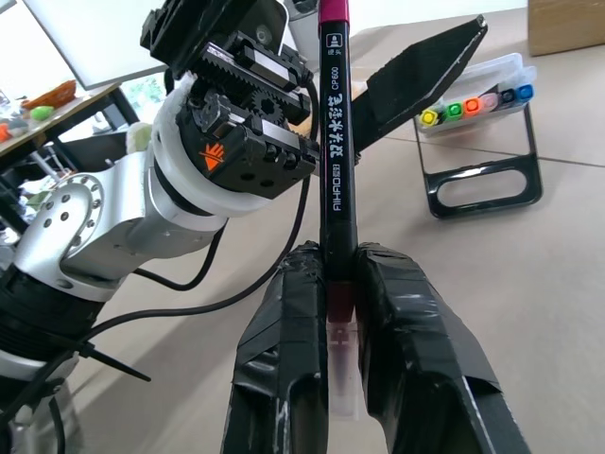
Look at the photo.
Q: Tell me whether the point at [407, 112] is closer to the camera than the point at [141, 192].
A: yes
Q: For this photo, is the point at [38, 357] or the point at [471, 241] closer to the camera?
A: point at [38, 357]
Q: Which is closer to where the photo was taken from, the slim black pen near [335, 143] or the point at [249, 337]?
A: point at [249, 337]
